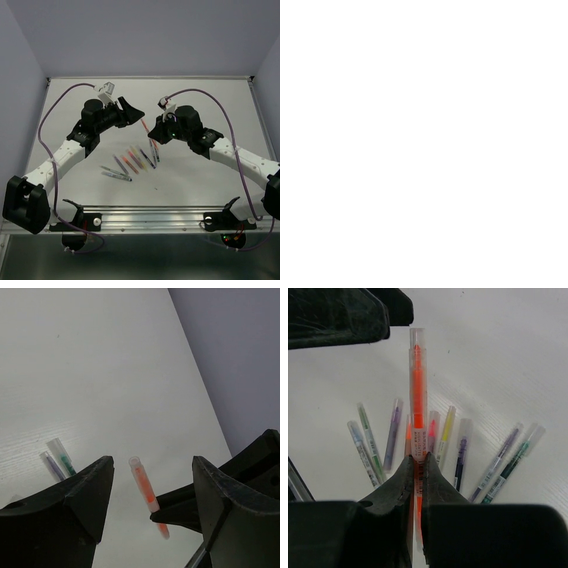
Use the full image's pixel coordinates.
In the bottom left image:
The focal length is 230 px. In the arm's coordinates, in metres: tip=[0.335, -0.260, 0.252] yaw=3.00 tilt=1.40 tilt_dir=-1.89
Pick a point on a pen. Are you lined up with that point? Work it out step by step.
Pen: pixel (146, 493)
Spot straight below the gripper: (27, 501)
Gap right in the picture ≈ 0.034 m
Gap up in the picture ≈ -0.011 m (as if seen from straight overhead; perspective puts the point's pixel above the landing spot)
Picture right, in the arm's axes = (cos(yaw), sin(yaw)) = (cos(3.00), sin(3.00)) = (-0.990, 0.141)
Picture up, in the arm's axes = (-sin(yaw), cos(yaw)) = (-0.141, -0.990)
Move = gap right × picture right + gap up × picture up = 0.034 × (-0.990, 0.141) + (-0.011) × (-0.141, -0.990) = (-0.032, 0.016) m
Target = tip + move = (0.335, -0.260) + (-0.032, 0.016) = (0.303, -0.244) m
Distance to move = √((-0.032)² + 0.016²) = 0.036 m
Lined up (within 0.02 m)? 0.036 ≥ 0.02, so no
